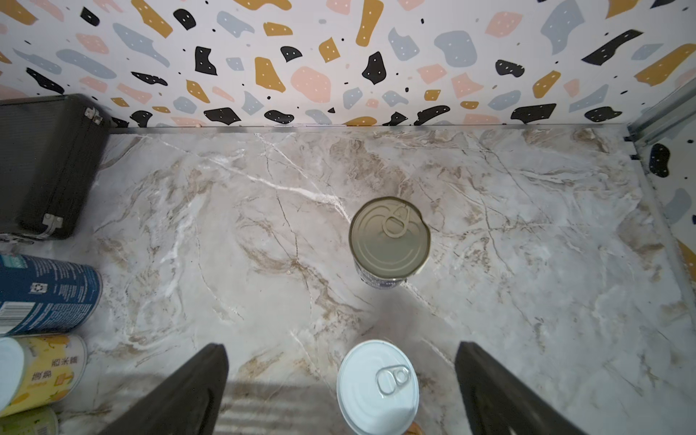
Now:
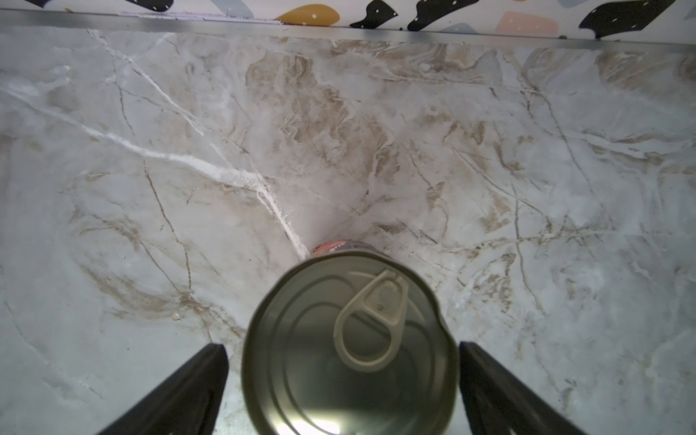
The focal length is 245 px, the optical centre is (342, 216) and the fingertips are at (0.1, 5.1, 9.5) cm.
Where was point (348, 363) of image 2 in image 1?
[387, 234]
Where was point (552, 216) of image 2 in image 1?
[509, 216]
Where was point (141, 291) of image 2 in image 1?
[270, 258]
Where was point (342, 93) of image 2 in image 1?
[380, 155]
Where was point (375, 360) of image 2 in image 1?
[398, 234]
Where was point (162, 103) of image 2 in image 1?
[287, 164]
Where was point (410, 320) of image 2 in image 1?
[413, 220]
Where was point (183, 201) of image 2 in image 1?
[295, 210]
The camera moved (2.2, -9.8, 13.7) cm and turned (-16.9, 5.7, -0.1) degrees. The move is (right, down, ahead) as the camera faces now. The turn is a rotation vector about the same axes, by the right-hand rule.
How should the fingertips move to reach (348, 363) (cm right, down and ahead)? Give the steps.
Match in image 1: (387, 234)
Lens distortion: small
Without the rotation = (387, 234) rotated by (16.9, -5.7, 0.1) degrees = (363, 161)
Shift in y = 161 - 363 = -202 px
Pixels from centre = 161 - 216 = -55 px
Depth = (focal length * move down - pixels from centre * move ahead) / shift = (245 * (-9.8) - (-55) * 13.7) / (-202) = (-2401 - (-753.5)) / (-202) = -1647.5 / (-202) = 8.2 cm
Right of the camera: about 0.2 cm
Down from the camera: about 4.6 cm
From the fingertips = (right, down, depth) - fingertips = (0.2, 4.6, 8.2) - (0.1, 5.1, 9.5) = (0.1, -0.5, -1.3) cm
Is that point where the fingertips would close? maybe
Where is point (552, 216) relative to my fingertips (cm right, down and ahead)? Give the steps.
Match in image 1: (509, 216)
Lens distortion: small
Without the rotation = (509, 216) rotated by (16.9, -5.7, 0.1) degrees = (482, 144)
Shift in y = 144 - 216 = -72 px
Pixels from centre = 144 - 216 = -72 px
Depth = (focal length * move down - pixels from centre * move ahead) / shift = (245 * (-9.8) - (-72) * 13.7) / (-72) = (-2401 - (-986.4)) / (-72) = -1414.6 / (-72) = 19.6 cm
Right of the camera = (x - centre x) * depth / focal length = (552 - 342) * 19.6 / 245 = 16.8 cm
Down from the camera = (y - centre y) * depth / focal length = (216 - 216) * 19.6 / 245 = 0.0 cm
From the fingertips = (right, down, depth) - fingertips = (16.8, 0.0, 19.6) - (0.1, 5.1, 9.5) = (16.7, -5.1, 10.1) cm
Is that point where the fingertips would close? no
